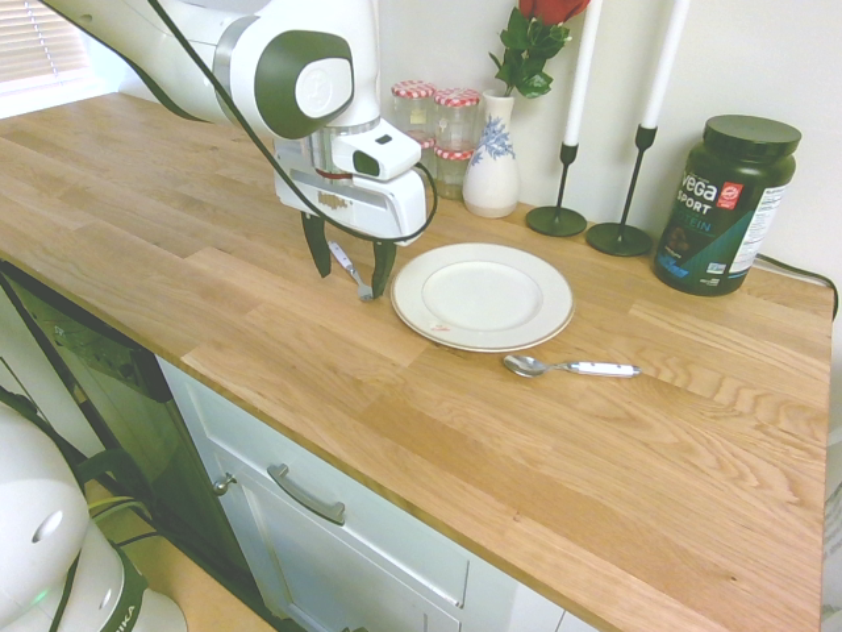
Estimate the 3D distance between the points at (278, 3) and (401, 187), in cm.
19.1
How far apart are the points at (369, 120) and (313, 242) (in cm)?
19.4
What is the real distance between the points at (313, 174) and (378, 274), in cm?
13.7
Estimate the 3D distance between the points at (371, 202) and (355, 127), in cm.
8.1
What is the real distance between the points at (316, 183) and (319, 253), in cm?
10.2
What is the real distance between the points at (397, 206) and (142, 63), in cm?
25.2
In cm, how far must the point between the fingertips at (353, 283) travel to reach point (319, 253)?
5.9
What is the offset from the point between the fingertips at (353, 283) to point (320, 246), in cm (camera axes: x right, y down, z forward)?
-3.9, -4.6, -2.0
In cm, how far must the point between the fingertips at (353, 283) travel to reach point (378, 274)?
6.5
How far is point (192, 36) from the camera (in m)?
0.425
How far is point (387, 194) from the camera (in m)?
0.532
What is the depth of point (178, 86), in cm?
44.3
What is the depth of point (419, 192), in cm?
55.0
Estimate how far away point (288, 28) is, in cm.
40.5
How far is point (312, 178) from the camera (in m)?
0.592
